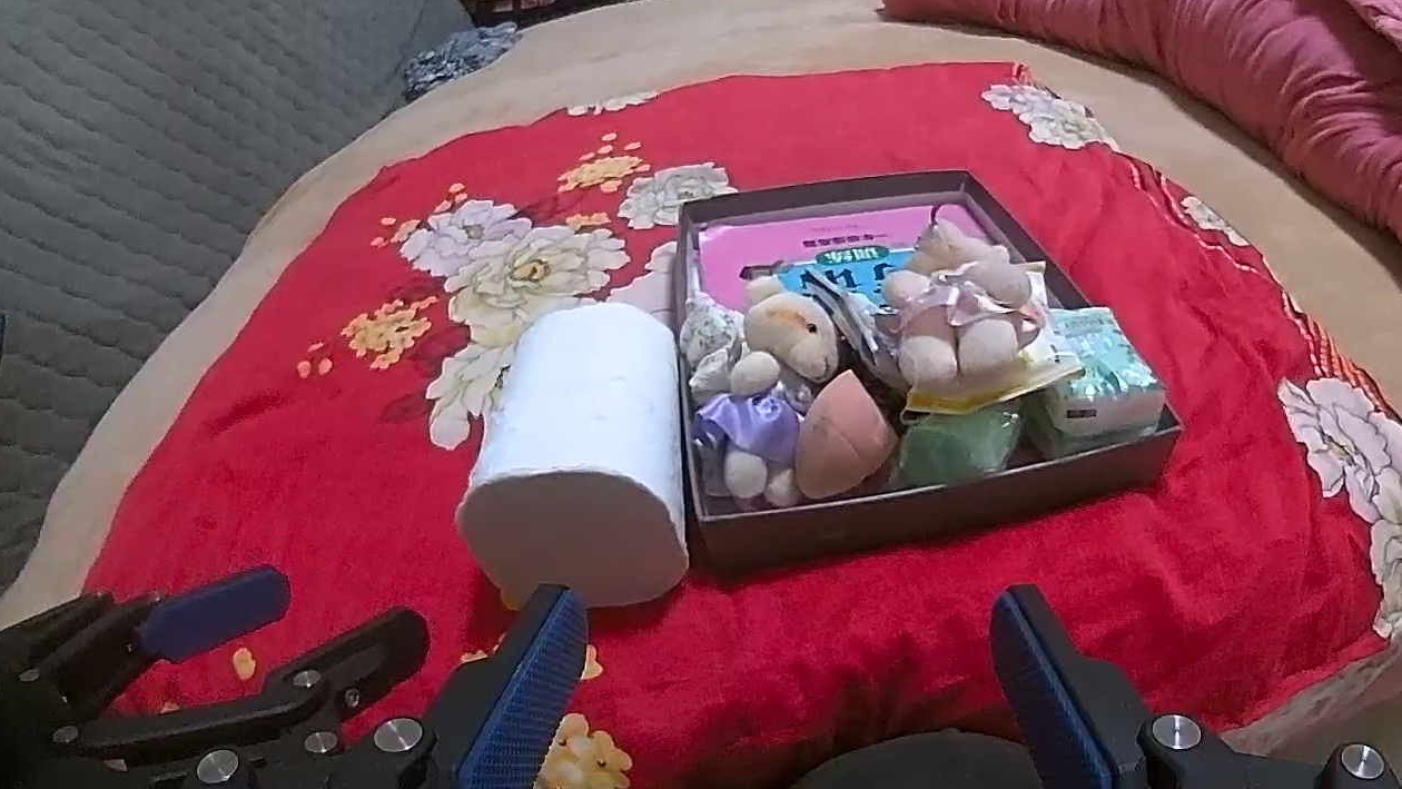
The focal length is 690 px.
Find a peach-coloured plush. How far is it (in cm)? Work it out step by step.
Location: (846, 435)
Endpoints: (795, 468), (880, 408)
Apparent size = √((880 - 795)² + (468 - 408)²) = 104 px
Real size ≈ 4.3 cm
Distance = focal length × real size / apparent size = 690 × 4.3 / 104 = 28.5 cm
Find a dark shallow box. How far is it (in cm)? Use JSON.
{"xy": [918, 519], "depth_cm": 28.1}
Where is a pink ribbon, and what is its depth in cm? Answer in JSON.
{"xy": [957, 313], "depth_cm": 26.7}
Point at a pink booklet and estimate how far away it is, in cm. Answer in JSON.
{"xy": [796, 246], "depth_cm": 48.0}
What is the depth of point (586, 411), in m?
0.265
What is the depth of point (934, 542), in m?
0.283
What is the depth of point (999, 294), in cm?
26.9
